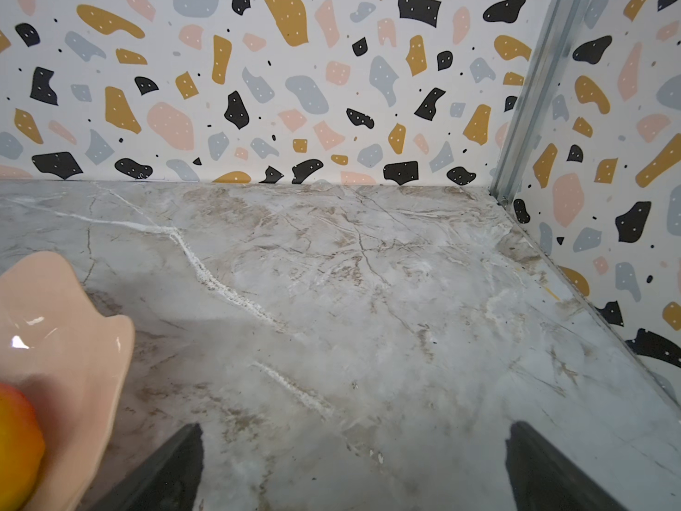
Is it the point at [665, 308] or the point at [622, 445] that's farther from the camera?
the point at [665, 308]
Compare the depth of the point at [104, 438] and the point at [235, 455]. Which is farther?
the point at [235, 455]
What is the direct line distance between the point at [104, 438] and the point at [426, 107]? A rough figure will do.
46cm
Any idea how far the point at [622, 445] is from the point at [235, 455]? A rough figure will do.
24cm
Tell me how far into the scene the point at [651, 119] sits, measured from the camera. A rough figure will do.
29cm
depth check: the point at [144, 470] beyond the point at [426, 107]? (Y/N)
N
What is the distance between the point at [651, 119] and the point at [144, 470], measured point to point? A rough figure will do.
44cm
